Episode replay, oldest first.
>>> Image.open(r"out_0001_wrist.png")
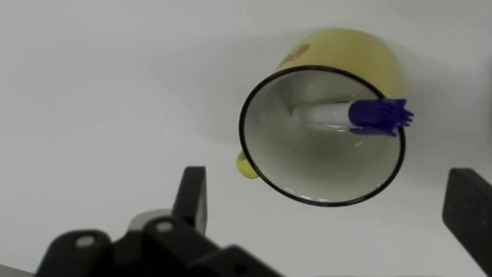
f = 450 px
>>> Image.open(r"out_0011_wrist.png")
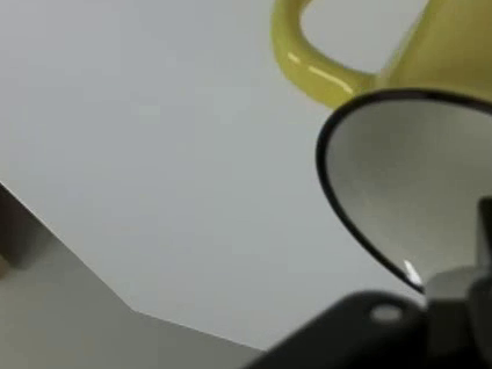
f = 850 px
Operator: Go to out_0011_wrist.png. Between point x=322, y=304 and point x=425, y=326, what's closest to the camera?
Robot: point x=425, y=326
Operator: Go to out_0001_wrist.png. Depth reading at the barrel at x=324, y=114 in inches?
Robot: 11.0
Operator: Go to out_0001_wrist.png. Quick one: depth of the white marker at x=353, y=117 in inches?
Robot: 9.6
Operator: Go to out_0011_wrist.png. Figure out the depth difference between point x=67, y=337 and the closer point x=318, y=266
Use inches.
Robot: 30.8
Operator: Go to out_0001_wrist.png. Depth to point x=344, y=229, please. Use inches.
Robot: 16.1
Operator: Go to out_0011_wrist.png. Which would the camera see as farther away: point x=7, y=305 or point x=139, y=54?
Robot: point x=7, y=305
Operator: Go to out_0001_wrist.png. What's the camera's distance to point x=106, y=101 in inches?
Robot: 16.4
